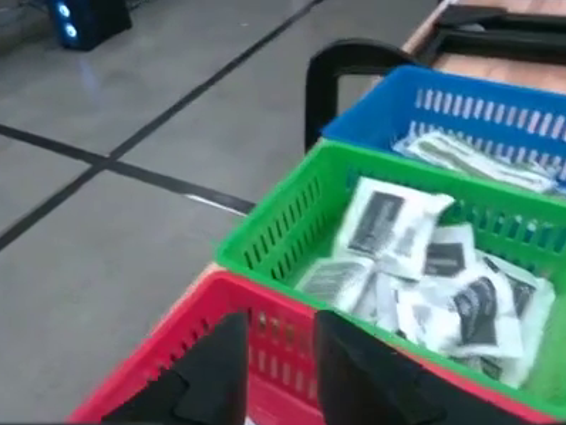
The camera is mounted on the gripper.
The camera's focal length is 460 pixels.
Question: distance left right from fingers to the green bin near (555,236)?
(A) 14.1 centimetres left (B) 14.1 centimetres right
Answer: B

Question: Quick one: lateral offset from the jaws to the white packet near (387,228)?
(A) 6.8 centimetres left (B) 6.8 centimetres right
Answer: B

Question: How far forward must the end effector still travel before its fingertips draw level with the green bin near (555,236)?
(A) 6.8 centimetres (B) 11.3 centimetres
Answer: B

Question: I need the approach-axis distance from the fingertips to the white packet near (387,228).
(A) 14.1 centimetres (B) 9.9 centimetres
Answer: A

